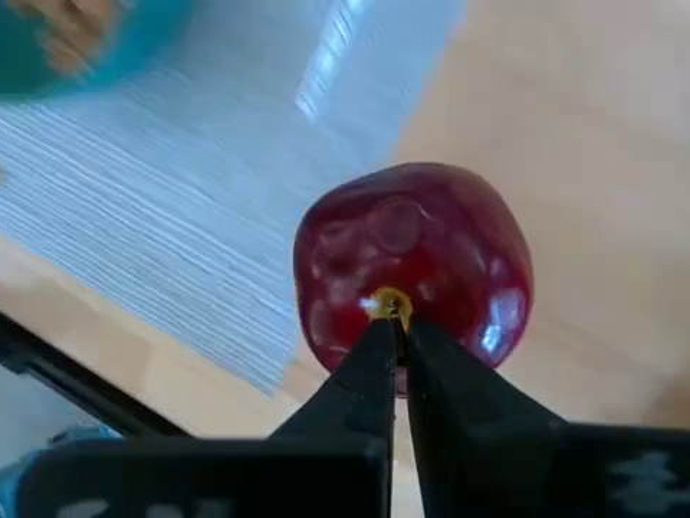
The point at (413, 382) is less than 0.2 meters from camera, true?
=> Yes.
Please report the distance between the lens and the point at (252, 325). Round it. Tell me briefly.
=> 0.28 meters or so.
Depth estimate for the point at (134, 79), please. Round it. Tell me briefly.
=> The point at (134, 79) sits about 0.26 meters away.
Given the point at (296, 271) and the point at (242, 347), return the one closer to the camera. Tell me briefly.
=> The closer one is the point at (296, 271).
Depth reading at the point at (641, 394)? Round it. Tell me briefly.
=> The camera is 0.22 meters from the point at (641, 394).
Find the distance between the point at (641, 394) and the point at (413, 382). Round it. Tell me briefly.
=> roughly 0.19 meters
The point at (591, 194) — depth? Round it. Tell me briefly.
=> The camera is 0.21 meters from the point at (591, 194).
